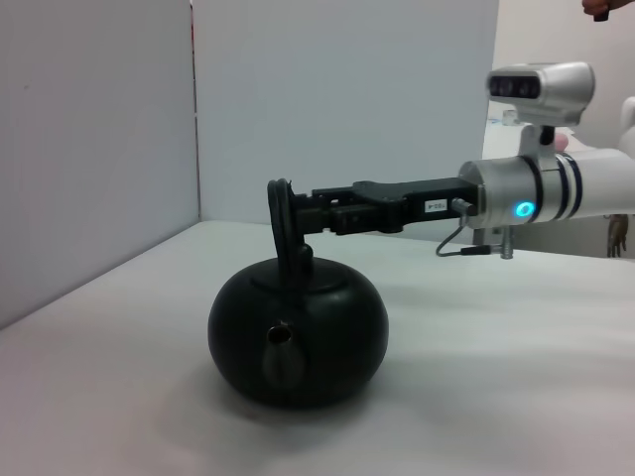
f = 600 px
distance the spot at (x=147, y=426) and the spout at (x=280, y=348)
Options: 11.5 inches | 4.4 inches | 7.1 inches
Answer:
4.4 inches
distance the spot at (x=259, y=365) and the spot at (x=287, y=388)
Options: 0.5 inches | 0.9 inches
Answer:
0.9 inches
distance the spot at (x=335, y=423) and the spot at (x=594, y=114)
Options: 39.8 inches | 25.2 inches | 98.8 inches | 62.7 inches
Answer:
98.8 inches
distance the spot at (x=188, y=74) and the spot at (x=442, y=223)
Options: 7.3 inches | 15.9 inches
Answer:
15.9 inches
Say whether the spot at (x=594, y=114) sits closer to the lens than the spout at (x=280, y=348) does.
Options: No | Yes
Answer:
No
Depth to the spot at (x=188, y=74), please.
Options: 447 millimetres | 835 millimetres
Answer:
835 millimetres
